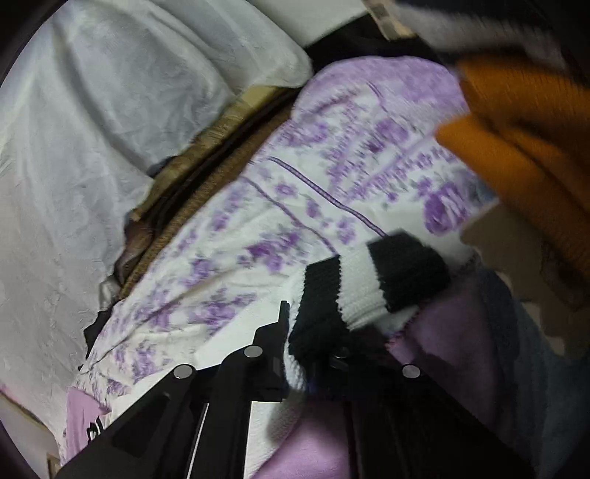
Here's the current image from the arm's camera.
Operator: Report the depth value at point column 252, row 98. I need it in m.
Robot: I'd say 0.40 metres.
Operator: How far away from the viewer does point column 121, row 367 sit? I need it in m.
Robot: Around 0.23 metres.
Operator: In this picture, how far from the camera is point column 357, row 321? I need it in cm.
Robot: Estimated at 8 centimetres.
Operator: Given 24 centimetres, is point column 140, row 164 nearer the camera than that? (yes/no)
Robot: no
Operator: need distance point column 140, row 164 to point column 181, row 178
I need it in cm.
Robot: I get 10 centimetres.
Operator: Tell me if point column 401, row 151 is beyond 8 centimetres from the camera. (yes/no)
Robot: yes
